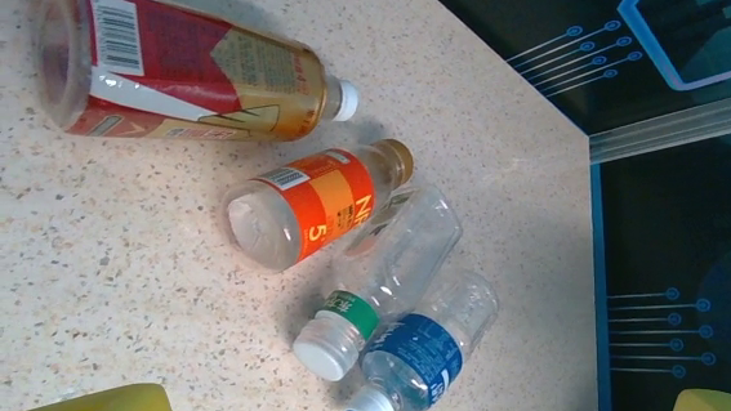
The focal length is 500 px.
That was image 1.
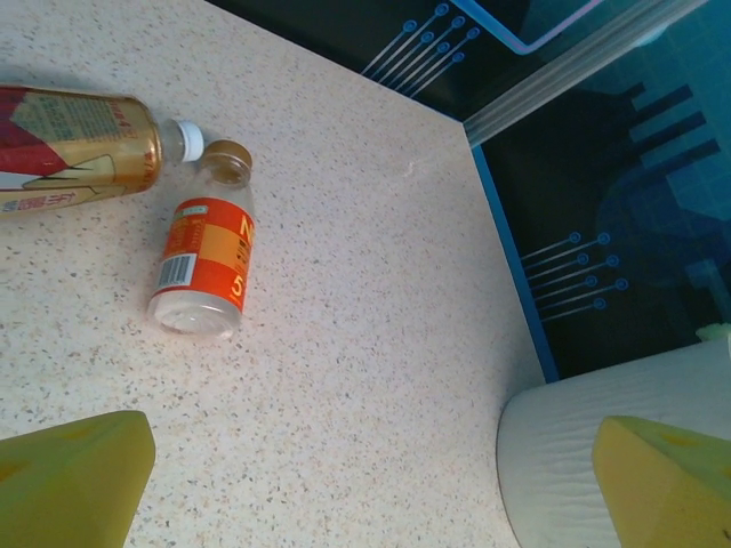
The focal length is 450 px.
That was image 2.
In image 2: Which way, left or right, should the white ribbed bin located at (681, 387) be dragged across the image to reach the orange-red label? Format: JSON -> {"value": "left"}
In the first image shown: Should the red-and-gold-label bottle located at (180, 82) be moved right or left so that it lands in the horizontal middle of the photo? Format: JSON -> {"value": "right"}
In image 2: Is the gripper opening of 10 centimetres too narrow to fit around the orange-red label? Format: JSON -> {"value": false}
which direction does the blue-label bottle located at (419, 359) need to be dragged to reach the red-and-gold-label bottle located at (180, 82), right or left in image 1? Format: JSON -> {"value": "left"}
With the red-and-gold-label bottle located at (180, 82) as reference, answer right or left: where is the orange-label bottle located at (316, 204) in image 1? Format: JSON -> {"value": "right"}
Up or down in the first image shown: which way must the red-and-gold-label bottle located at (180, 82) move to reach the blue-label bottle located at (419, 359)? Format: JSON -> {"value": "down"}
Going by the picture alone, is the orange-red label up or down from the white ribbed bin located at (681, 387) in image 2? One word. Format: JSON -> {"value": "up"}
